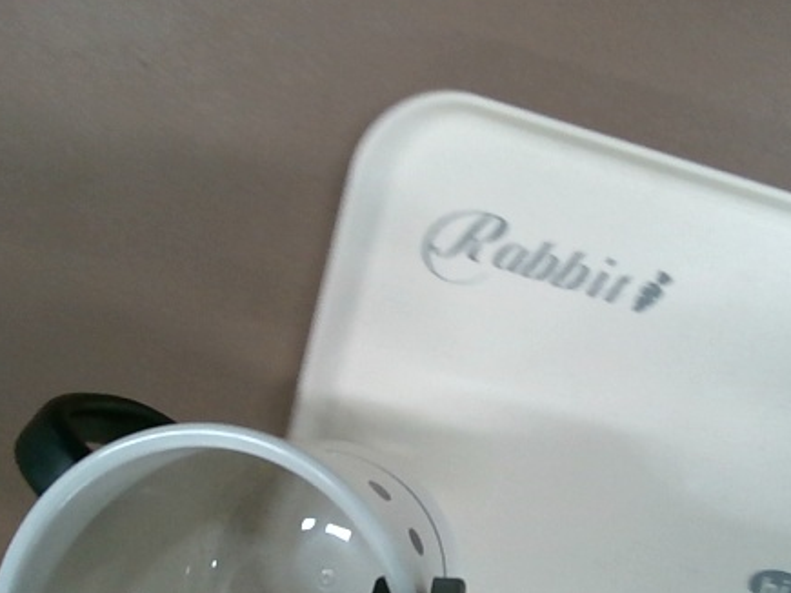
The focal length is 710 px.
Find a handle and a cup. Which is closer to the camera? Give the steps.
Handle: pixel (70, 424), depth ≈ 17.6 cm
Cup: pixel (179, 550), depth ≈ 19.7 cm
Comparison: 17.6 < 19.7
Closer to the camera: handle
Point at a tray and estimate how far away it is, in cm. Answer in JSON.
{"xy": [713, 415], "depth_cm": 25.8}
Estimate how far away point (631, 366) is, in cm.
25.6
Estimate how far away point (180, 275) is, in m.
0.27
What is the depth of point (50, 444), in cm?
16.9
